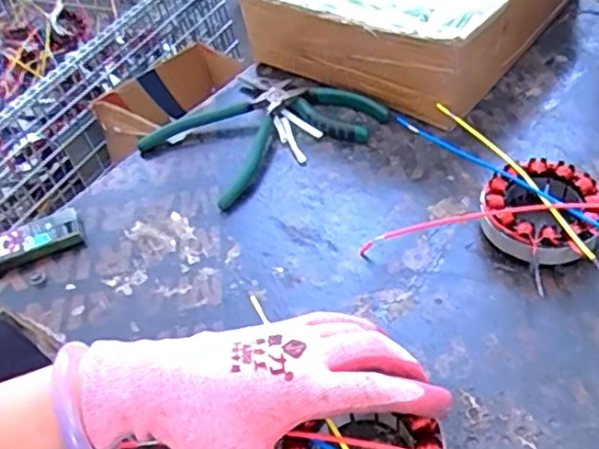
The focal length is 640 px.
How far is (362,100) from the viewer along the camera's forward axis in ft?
1.91

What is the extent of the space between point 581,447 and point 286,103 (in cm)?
37.1

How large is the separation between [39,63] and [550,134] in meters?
1.26

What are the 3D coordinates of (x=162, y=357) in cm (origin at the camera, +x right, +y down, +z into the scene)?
(-6.8, 6.7, 33.0)

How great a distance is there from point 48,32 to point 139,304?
1.31m

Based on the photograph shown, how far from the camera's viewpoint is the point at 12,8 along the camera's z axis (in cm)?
173.8

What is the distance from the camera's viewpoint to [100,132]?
116.1 cm

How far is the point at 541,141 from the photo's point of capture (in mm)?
529

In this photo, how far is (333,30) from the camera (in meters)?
0.55

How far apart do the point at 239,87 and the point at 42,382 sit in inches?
14.91

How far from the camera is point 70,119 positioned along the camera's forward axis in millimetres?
1161

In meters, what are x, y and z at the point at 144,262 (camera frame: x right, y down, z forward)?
(-0.115, 0.028, 0.493)

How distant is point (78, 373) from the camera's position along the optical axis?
12.72 inches

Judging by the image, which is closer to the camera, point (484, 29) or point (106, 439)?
point (106, 439)

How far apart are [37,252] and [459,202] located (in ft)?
1.07

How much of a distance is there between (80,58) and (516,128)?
0.88 m

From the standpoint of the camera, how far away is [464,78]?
52.4 centimetres

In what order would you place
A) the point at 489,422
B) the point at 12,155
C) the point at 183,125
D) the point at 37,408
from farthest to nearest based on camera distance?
the point at 12,155 → the point at 183,125 → the point at 489,422 → the point at 37,408

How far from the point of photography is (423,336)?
1.353ft

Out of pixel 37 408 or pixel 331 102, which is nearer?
pixel 37 408

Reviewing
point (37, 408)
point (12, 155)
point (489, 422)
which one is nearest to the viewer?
point (37, 408)

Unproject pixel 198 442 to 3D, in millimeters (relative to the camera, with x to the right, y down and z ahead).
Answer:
(-47, 104, 314)

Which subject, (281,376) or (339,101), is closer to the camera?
(281,376)
